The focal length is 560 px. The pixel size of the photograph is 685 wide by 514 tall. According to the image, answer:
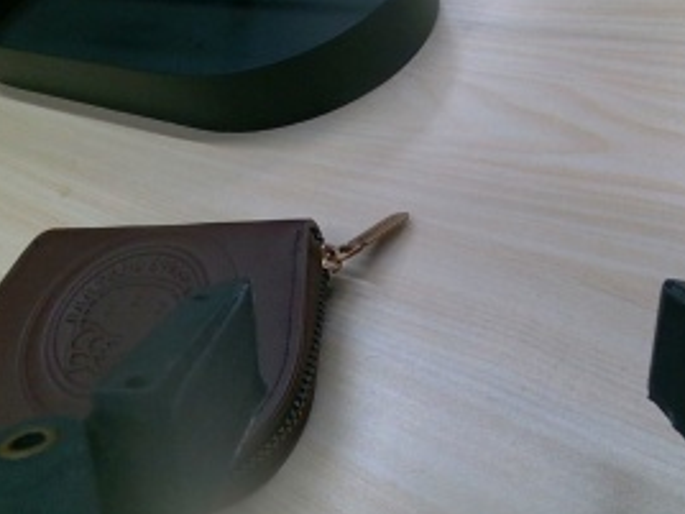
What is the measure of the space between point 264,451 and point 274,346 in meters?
0.026

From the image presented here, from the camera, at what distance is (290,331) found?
0.149m

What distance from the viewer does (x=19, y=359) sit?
0.164 metres

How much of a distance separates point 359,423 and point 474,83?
14.5cm

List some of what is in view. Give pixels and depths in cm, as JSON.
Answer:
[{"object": "pouch", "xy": [57, 326], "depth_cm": 16.8}]

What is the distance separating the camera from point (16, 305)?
0.178 meters

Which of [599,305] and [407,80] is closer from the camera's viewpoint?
[599,305]

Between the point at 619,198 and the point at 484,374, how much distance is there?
7.5cm

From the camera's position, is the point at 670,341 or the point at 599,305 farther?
the point at 599,305

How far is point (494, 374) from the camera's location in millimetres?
149

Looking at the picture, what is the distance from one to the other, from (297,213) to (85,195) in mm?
102

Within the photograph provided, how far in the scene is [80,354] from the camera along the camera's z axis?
16.0 centimetres

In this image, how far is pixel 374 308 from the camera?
17.4 cm

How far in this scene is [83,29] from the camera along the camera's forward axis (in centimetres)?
34.8

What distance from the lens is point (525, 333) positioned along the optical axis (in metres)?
0.154

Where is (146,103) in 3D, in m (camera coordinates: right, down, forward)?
(-0.086, -0.068, 0.261)

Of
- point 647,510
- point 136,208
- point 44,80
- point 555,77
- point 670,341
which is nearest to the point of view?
point 670,341

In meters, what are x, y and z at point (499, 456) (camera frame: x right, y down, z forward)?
(0.040, 0.051, 0.136)
